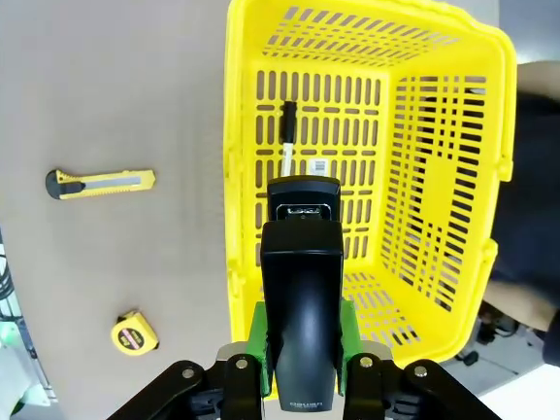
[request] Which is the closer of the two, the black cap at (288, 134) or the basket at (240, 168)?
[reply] basket
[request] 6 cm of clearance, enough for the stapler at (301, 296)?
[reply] Yes
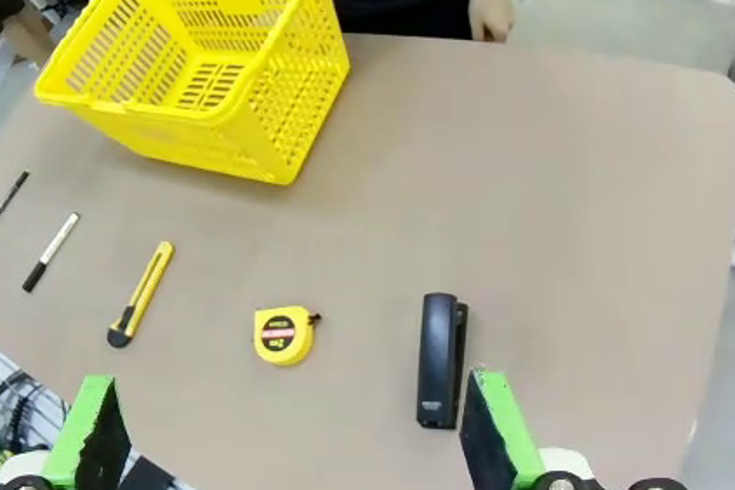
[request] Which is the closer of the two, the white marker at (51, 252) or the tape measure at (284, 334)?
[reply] tape measure
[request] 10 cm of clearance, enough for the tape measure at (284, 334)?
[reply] Yes
